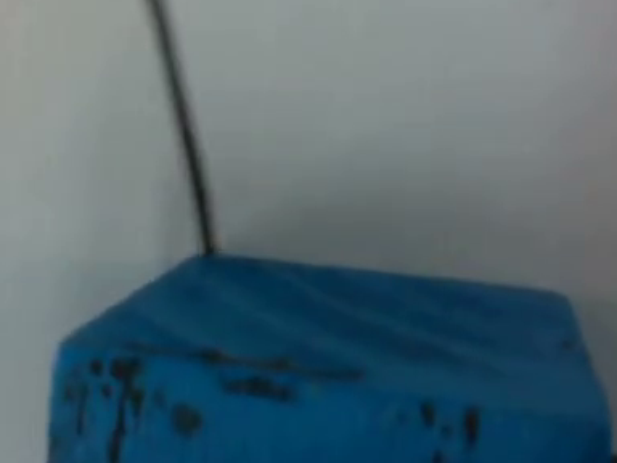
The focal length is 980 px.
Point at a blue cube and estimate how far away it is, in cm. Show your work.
Pixel: (331, 458)
Edge pixels: (49, 435), (609, 435)
Span in the image = 609 - 49 = 560 px
Real span ~ 5.3 cm
Depth = focal length * real span / span in the image = 980 * 5.3 / 560 = 9.3 cm
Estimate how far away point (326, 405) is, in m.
0.092
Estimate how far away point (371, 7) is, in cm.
13.3
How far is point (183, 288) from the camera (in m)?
0.123
